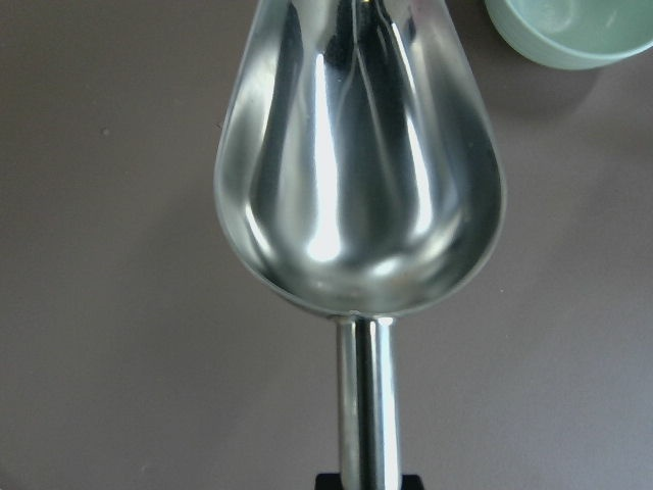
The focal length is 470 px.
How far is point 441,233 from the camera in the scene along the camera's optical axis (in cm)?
13.3

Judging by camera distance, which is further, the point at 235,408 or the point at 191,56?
the point at 191,56

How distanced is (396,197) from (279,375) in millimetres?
211

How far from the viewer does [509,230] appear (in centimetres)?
32.8

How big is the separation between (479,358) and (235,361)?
0.163 metres

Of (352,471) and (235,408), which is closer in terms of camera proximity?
(352,471)

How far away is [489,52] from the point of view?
1.118ft

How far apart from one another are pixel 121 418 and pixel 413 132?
0.881 feet

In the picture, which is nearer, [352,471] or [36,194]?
[352,471]

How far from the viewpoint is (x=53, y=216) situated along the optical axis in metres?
0.309

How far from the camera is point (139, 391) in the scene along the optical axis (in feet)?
0.991

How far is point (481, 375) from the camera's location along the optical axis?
12.48 inches

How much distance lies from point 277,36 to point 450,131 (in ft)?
0.200

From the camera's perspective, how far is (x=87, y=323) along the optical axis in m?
0.304

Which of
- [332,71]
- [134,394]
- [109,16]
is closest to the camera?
[332,71]

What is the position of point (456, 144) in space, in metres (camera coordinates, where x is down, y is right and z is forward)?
(-0.031, 0.041, 0.150)

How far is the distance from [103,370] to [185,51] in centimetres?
22.0

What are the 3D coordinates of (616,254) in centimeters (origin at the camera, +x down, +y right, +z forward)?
(0.8, 20.4, 33.2)

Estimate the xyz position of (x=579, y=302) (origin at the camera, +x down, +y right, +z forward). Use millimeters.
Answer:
(41, 174, 327)

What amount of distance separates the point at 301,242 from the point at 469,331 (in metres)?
0.225

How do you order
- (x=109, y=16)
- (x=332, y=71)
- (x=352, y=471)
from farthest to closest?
1. (x=109, y=16)
2. (x=332, y=71)
3. (x=352, y=471)

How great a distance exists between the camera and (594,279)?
1.081 feet

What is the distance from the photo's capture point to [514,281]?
325 mm
